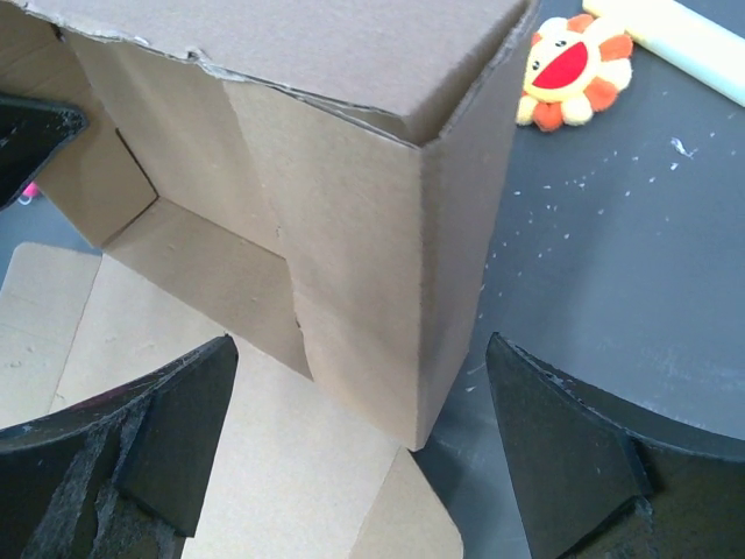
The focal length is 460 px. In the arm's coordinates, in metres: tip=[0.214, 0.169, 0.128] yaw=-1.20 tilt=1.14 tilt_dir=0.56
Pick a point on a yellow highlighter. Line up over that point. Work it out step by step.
Yellow highlighter: pixel (707, 51)
Spot straight below the gripper: (440, 364)
Offset right in the picture: about 0.140 m
Offset up in the picture: about 0.146 m
Picture right, in the arm's axes = (cos(yaw), sin(yaw)) = (cos(-1.20), sin(-1.20)) = (0.362, -0.932)
Picture up, in the arm's axes = (-sin(yaw), cos(yaw)) = (0.932, 0.362)
Move = offset right * picture right + offset up * picture up = 0.140 * (0.362, -0.932) + 0.146 * (0.932, 0.362) = (0.187, -0.078) m
New position = tip + move = (0.214, 0.169) + (0.187, -0.078) = (0.401, 0.091) m
Length of the move = sqrt(0.187^2 + (-0.078)^2) = 0.203 m
Lined up already (within 0.02 m)? 0.203 >= 0.02, so no
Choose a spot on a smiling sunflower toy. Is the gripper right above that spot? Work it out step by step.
Smiling sunflower toy: pixel (577, 70)
Spot straight below the gripper: (440, 364)
Offset right in the picture: about 0.082 m
Offset up in the picture: about 0.147 m
Picture right, in the arm's axes = (cos(yaw), sin(yaw)) = (cos(-1.20), sin(-1.20)) = (0.362, -0.932)
Picture up, in the arm's axes = (-sin(yaw), cos(yaw)) = (0.932, 0.362)
Move = offset right * picture right + offset up * picture up = 0.082 * (0.362, -0.932) + 0.147 * (0.932, 0.362) = (0.167, -0.023) m
New position = tip + move = (0.214, 0.169) + (0.167, -0.023) = (0.381, 0.146) m
Length of the move = sqrt(0.167^2 + (-0.023)^2) = 0.169 m
Lined up (within 0.02 m)? 0.169 >= 0.02, so no
